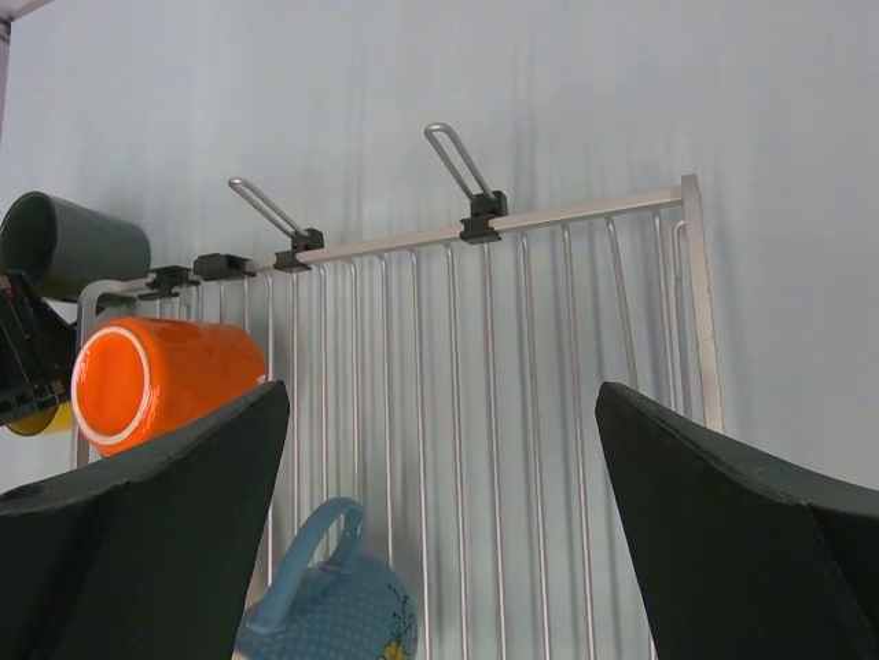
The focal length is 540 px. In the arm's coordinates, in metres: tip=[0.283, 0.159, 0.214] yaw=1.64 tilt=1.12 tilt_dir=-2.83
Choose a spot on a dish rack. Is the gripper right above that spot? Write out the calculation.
Dish rack: pixel (444, 356)
Spot straight below the gripper: (589, 410)
Offset right in the picture ≈ -0.094 m
Offset up in the picture ≈ 0.038 m
Picture right, in the arm's axes = (cos(yaw), sin(yaw)) = (cos(1.64), sin(1.64)) = (-0.069, 0.998)
Picture up, in the arm's axes = (-sin(yaw), cos(yaw)) = (-0.998, -0.069)
Move = offset right × picture right + offset up × picture up = -0.094 × (-0.069, 0.998) + 0.038 × (-0.998, -0.069) = (-0.031, -0.096) m
Target = tip + move = (0.283, 0.159) + (-0.031, -0.096) = (0.252, 0.063) m
Distance to move = √((-0.031)² + (-0.096)²) = 0.101 m
Lined up (within 0.02 m)? 0.101 ≥ 0.02, so no
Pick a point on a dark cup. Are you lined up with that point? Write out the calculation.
Dark cup: pixel (69, 246)
Spot straight below the gripper: (589, 410)
Offset right in the picture ≈ -0.393 m
Offset up in the picture ≈ 0.136 m
Picture right, in the arm's axes = (cos(yaw), sin(yaw)) = (cos(1.64), sin(1.64)) = (-0.069, 0.998)
Picture up, in the arm's axes = (-sin(yaw), cos(yaw)) = (-0.998, -0.069)
Move = offset right × picture right + offset up × picture up = -0.393 × (-0.069, 0.998) + 0.136 × (-0.998, -0.069) = (-0.109, -0.402) m
Target = tip + move = (0.283, 0.159) + (-0.109, -0.402) = (0.174, -0.243) m
Distance to move = √((-0.109)² + (-0.402)²) = 0.417 m
Lined up (within 0.02 m)? 0.417 ≥ 0.02, so no
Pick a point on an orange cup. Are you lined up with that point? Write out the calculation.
Orange cup: pixel (147, 374)
Spot straight below the gripper: (589, 410)
Offset right in the picture ≈ -0.218 m
Offset up in the picture ≈ 0.021 m
Picture right, in the arm's axes = (cos(yaw), sin(yaw)) = (cos(1.64), sin(1.64)) = (-0.069, 0.998)
Picture up, in the arm's axes = (-sin(yaw), cos(yaw)) = (-0.998, -0.069)
Move = offset right × picture right + offset up × picture up = -0.218 × (-0.069, 0.998) + 0.021 × (-0.998, -0.069) = (-0.006, -0.219) m
Target = tip + move = (0.283, 0.159) + (-0.006, -0.219) = (0.277, -0.060) m
Distance to move = √((-0.006)² + (-0.219)²) = 0.219 m
Lined up (within 0.02 m)? 0.219 ≥ 0.02, so no
